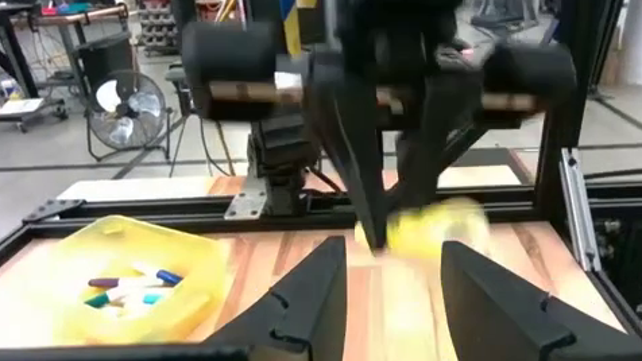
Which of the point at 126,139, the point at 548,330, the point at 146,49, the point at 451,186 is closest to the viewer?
the point at 548,330

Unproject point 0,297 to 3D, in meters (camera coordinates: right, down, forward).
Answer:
(-0.372, 0.136, 0.538)

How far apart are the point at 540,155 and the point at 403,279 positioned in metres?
0.250

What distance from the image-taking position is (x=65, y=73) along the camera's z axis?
4.196m

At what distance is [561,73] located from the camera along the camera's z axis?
0.204 metres

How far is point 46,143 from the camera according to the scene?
11.807ft

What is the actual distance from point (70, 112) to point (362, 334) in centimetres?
448.9

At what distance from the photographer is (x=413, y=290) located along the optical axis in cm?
47.7

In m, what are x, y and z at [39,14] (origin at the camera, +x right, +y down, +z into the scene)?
(-2.521, -1.502, 4.139)

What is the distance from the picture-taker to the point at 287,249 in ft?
1.871

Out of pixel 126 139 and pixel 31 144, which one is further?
pixel 31 144

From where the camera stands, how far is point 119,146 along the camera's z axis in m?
3.228

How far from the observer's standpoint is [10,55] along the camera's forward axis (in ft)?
13.103

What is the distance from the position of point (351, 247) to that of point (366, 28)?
0.397m

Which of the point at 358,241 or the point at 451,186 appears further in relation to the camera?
the point at 451,186

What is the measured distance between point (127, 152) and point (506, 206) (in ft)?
10.428

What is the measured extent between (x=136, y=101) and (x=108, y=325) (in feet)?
10.326

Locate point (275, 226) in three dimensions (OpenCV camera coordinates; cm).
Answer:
(-6.0, 6.4, 61.0)

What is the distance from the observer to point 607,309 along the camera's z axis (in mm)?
421

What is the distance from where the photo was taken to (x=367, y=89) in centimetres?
19.2

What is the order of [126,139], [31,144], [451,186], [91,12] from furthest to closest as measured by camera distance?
[91,12]
[31,144]
[126,139]
[451,186]

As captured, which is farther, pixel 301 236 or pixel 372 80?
pixel 301 236

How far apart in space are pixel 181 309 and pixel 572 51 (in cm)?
50.2
